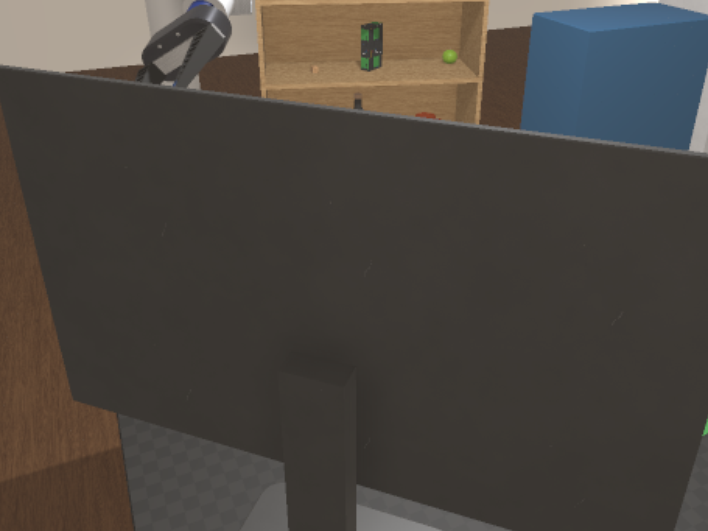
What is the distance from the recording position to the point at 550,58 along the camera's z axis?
1982 millimetres

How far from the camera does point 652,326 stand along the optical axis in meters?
0.431

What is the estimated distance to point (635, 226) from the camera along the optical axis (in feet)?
1.315

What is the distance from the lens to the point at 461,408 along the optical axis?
1.717 ft

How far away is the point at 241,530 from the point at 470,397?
0.348m

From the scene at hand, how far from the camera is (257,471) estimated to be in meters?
0.815

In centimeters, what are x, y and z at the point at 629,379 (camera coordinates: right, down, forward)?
(18.4, 7.5, 45.7)

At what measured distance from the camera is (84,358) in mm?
660

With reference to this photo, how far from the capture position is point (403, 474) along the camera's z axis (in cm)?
58.2

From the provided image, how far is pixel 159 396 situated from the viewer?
0.648 m

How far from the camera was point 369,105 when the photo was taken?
9.405 ft

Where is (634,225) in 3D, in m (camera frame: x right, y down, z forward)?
(0.168, -0.024, 0.401)

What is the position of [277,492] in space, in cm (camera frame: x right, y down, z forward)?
(-8.2, 24.6, 77.7)
